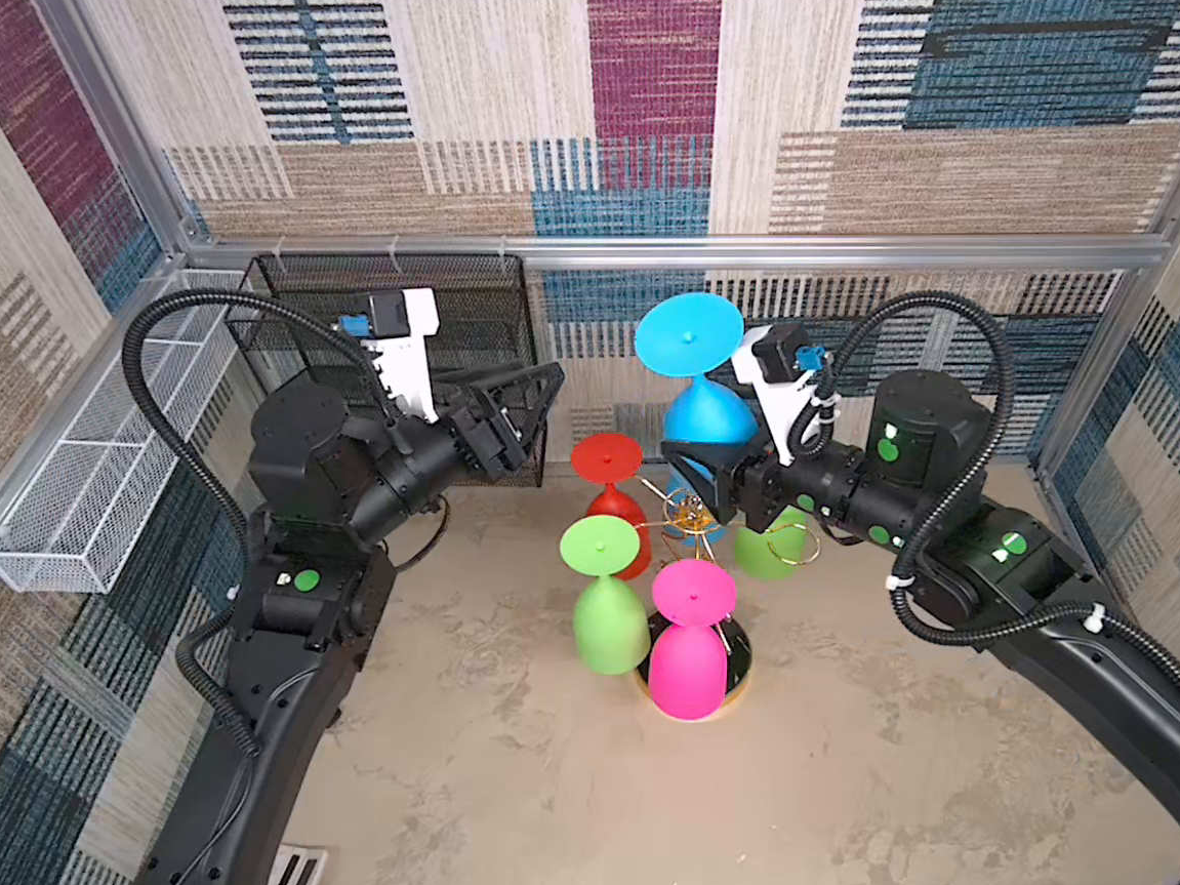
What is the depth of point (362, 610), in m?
0.50
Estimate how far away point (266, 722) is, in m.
0.45
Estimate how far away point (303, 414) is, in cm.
47.0
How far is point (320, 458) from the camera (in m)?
0.47
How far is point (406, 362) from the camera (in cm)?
53.9
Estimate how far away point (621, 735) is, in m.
0.95
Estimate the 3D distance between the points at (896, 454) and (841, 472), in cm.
6.4
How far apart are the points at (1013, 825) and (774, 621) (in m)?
0.36
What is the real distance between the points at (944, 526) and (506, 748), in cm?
62.1
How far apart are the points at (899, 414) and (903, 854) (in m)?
0.59
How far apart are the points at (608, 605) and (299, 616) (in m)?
0.35
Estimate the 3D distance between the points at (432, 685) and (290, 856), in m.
0.25
